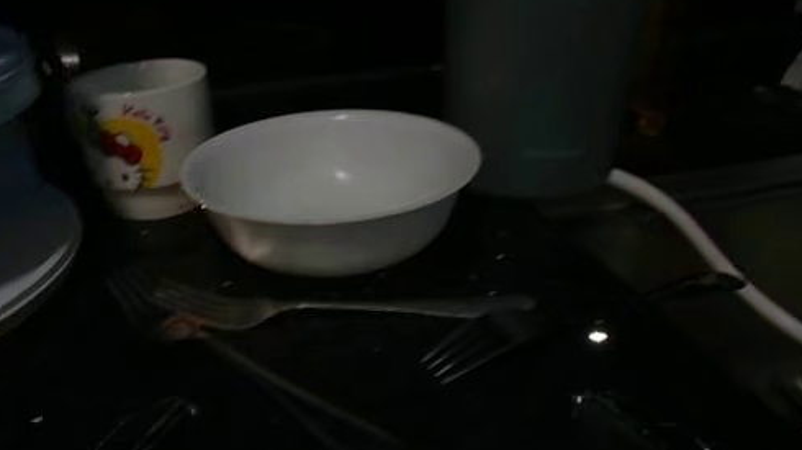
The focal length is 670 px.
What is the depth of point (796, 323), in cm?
44.7
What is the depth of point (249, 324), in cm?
31.4
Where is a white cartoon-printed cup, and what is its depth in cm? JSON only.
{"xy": [141, 112], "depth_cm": 37.0}
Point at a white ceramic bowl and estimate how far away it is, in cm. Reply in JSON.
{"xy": [323, 193], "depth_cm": 39.4}
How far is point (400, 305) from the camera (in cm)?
32.0
